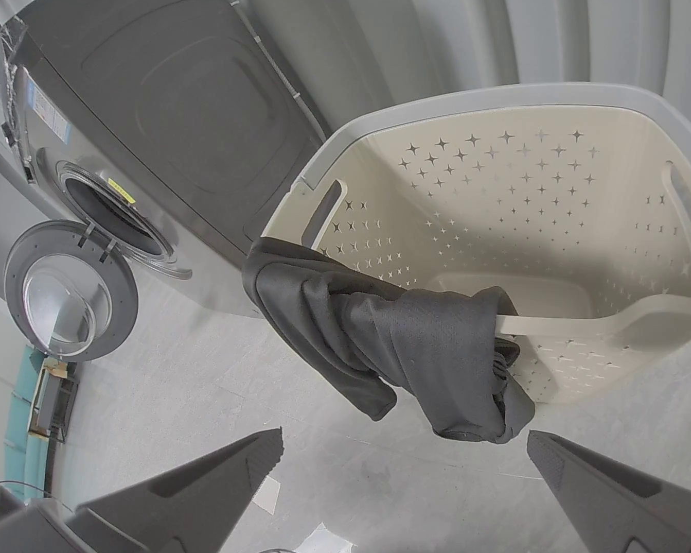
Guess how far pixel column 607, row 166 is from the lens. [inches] approximately 7.9in
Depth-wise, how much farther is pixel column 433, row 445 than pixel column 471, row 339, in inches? approximately 9.2in
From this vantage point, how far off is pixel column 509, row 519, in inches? approximately 9.6in
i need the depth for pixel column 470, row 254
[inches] approximately 18.2in
